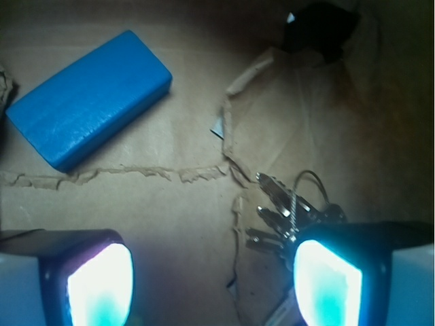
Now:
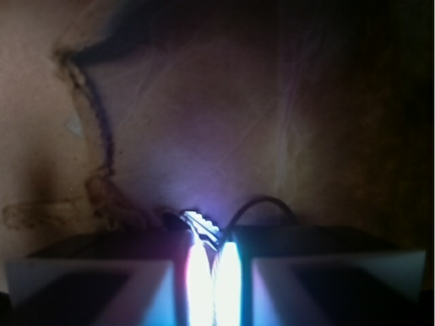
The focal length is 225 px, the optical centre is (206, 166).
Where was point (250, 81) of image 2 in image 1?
[290, 111]
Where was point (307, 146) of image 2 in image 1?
[324, 141]
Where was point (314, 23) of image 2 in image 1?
[317, 83]
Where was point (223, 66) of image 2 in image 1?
[278, 104]
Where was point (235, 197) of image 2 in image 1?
[290, 170]
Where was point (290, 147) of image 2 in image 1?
[315, 142]
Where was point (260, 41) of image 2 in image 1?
[293, 93]
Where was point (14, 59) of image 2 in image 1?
[188, 100]
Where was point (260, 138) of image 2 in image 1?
[299, 138]
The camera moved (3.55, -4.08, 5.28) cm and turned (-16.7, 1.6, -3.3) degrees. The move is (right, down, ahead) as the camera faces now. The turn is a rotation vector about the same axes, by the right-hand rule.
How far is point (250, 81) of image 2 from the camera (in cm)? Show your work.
In image 1: (290, 111)
Lens distortion: small
With the camera's turn undone = (290, 111) rotated by (16.7, -1.6, 3.3) degrees = (298, 41)
Parallax in x = 298 - 250 = 48 px
Pixels from centre = 298 - 206 = 92 px
Depth = (focal length × move right - pixels from centre × move ahead) / parallax = (225 × 3.55 - 92 × 5.28) / 48 = (798.75 - 485.76) / 48 = 312.99 / 48 = 6.5 cm
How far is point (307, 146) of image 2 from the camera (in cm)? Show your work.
In image 1: (324, 141)
Lens distortion: small
With the camera's turn undone = (324, 141) rotated by (16.7, -1.6, 3.3) degrees = (328, 79)
Parallax in y = 79 - 146 = -67 px
Pixels from centre = 79 - 166 = -87 px
Depth = (focal length × move down - pixels from centre × move ahead) / parallax = (225 × (-4.08) - (-87) × 5.28) / (-67) = (-918 - (-459.36)) / (-67) = -458.64 / (-67) = 6.8 cm
